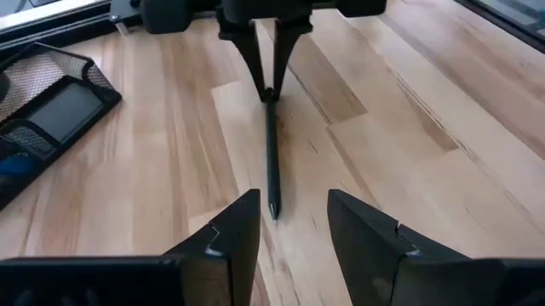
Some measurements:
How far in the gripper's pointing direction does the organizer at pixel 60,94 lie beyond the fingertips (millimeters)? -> 242 millimeters in the pointing direction.
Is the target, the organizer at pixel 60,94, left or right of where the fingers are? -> That's left.
